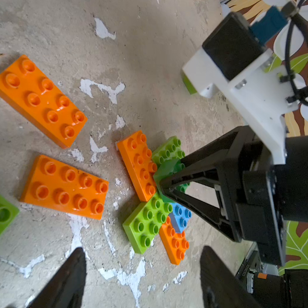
What's the length of the vector from the blue brick at (181,216) to the loose orange brick at (64,185)? Measure in centimeters.

15.2 cm.

How long is the loose orange brick at (64,185) in actual size? Measure in centimeters.

6.4 cm.

Depth to the loose orange brick at (64,185), please. Measure in centimeters.

15.1 cm.

